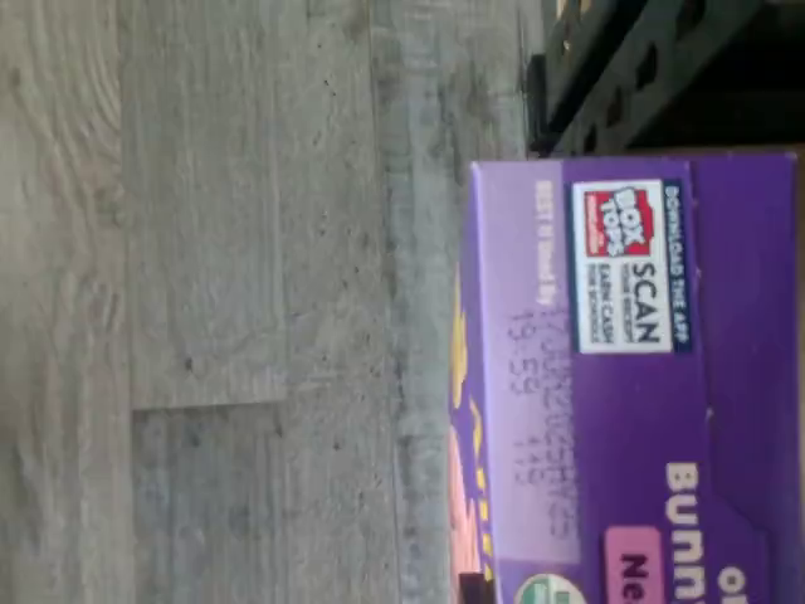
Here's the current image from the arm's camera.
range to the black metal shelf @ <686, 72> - 20.1 cm.
